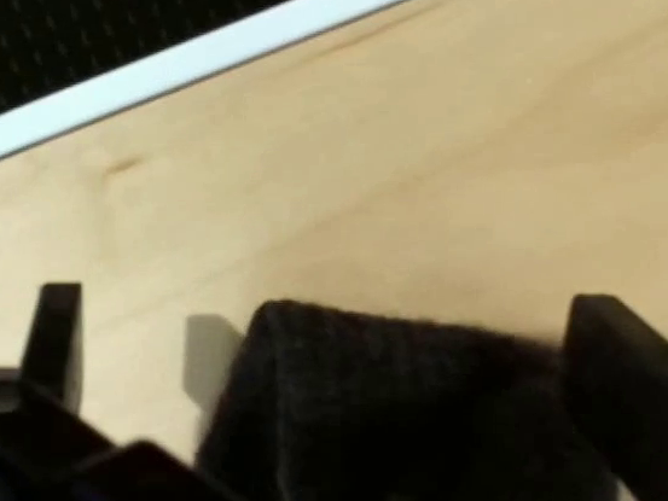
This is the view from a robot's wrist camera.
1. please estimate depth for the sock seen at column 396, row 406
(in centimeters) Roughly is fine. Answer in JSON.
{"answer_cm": 21}
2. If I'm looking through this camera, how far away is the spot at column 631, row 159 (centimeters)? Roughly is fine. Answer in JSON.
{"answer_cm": 22}
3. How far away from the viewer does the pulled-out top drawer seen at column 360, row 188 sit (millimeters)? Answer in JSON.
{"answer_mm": 209}
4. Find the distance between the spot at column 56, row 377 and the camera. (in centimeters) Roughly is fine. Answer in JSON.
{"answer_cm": 12}
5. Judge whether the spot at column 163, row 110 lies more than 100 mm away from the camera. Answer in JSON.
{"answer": true}
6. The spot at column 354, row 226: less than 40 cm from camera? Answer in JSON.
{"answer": true}
